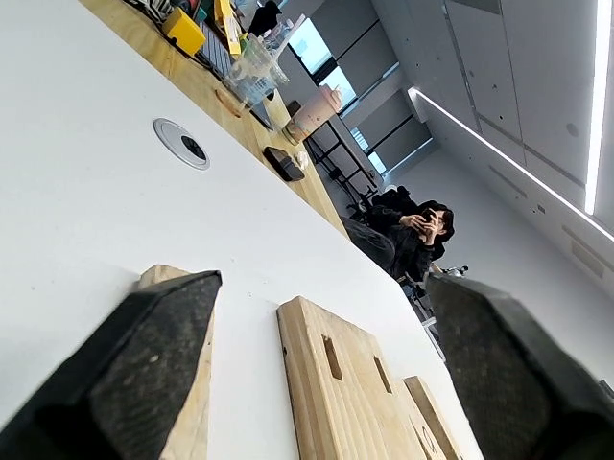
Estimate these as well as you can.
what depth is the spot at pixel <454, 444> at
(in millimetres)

342 mm

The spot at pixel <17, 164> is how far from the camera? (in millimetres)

149 mm

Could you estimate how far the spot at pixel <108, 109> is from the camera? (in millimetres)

240 mm

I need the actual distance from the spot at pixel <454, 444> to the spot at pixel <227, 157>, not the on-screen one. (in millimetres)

450 mm

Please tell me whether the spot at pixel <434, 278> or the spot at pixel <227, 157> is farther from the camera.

the spot at pixel <227, 157>

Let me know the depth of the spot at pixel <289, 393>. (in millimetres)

216 mm

